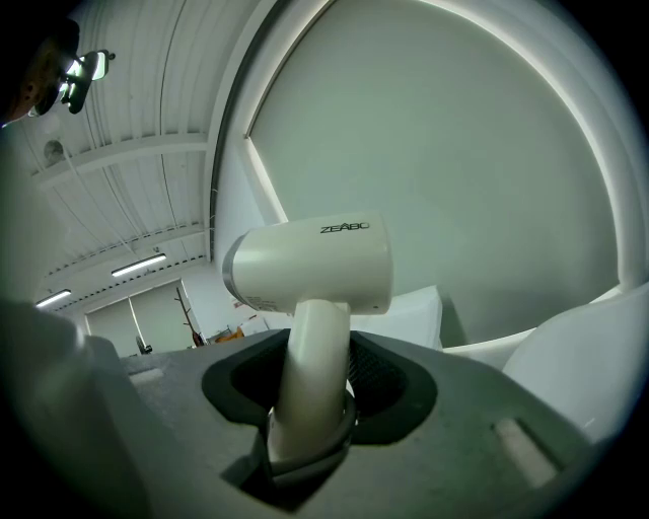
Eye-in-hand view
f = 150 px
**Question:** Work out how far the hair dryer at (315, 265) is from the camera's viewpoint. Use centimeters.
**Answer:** Somewhere near 8.9 cm.

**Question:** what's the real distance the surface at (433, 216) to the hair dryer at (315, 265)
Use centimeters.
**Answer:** ~60.5 cm

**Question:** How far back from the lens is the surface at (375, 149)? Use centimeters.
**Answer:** Somewhere near 55.9 cm.

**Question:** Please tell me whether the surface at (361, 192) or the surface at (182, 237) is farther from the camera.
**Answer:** Farther: the surface at (182, 237)

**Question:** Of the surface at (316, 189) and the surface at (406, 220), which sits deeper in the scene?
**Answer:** The surface at (316, 189) is farther.

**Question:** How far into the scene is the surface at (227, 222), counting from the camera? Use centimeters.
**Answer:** Depth: 171.8 cm.

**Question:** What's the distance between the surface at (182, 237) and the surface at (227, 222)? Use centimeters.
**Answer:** Approximately 146.5 cm.

